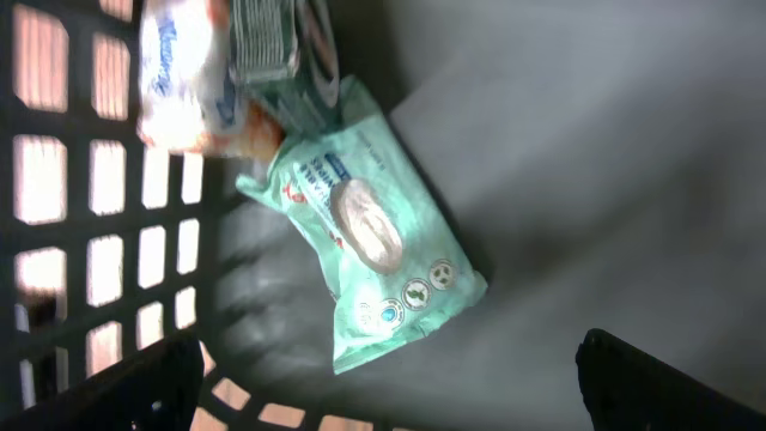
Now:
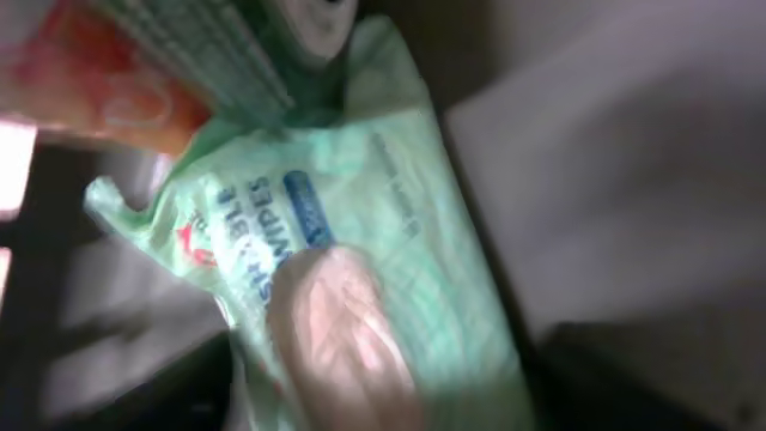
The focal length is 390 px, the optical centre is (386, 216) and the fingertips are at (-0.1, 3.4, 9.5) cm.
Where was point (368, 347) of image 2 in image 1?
[372, 219]
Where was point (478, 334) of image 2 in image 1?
[420, 207]
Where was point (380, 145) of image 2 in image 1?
[361, 134]
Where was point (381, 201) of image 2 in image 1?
[366, 158]
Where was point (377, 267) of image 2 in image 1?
[370, 185]
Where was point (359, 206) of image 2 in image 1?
[357, 161]
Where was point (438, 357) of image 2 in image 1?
[404, 219]
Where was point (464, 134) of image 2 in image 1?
[400, 122]
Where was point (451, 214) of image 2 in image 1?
[399, 159]
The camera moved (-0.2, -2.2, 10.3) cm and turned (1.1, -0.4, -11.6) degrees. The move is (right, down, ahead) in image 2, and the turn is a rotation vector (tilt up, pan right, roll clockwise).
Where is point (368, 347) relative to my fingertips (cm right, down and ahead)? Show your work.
In image 1: (372, 219)
Lens distortion: small
With the camera's turn undone = (372, 219) rotated by (-1.1, 0.4, 11.6) degrees = (374, 224)
Disparity in y = 224 − 347 = -123 px
Pixels from centre = 224 − 216 = 8 px
Depth = (focal length × move down − pixels from centre × move ahead) / disparity = (390 × (-2.2) − 8 × 10.3) / (-123) = (-858 − 82.4) / (-123) = -940.4 / (-123) = 7.6 cm
Right of the camera = (x − centre x) × depth / focal length = (368 − 386) × 7.6 / 390 = -0.4 cm
Down from the camera = (y − centre y) × depth / focal length = (347 − 216) × 7.6 / 390 = 2.6 cm
From the fingertips = (right, down, depth) − fingertips = (-0.4, 2.6, 7.6) − (-0.1, 3.4, 9.5) = (-0.3, -0.8, -1.9) cm
If I closed now, would that point be between the fingertips? maybe
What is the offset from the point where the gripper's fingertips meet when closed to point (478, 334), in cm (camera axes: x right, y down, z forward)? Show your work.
In image 1: (420, 207)
Lens distortion: small
With the camera's turn undone = (420, 207) rotated by (-1.1, 0.4, 11.6) degrees = (423, 222)
Disparity in y = 222 − 334 = -112 px
Pixels from centre = 222 − 216 = 6 px
Depth = (focal length × move down − pixels from centre × move ahead) / disparity = (390 × (-2.2) − 6 × 10.3) / (-112) = (-858 − 61.8) / (-112) = -919.8 / (-112) = 8.2 cm
Right of the camera = (x − centre x) × depth / focal length = (478 − 386) × 8.2 / 390 = 1.9 cm
Down from the camera = (y − centre y) × depth / focal length = (334 − 216) × 8.2 / 390 = 2.5 cm
From the fingertips = (right, down, depth) − fingertips = (1.9, 2.5, 8.2) − (-0.1, 3.4, 9.5) = (2.0, -0.9, -1.3) cm
If I closed now, would that point be between the fingertips? maybe
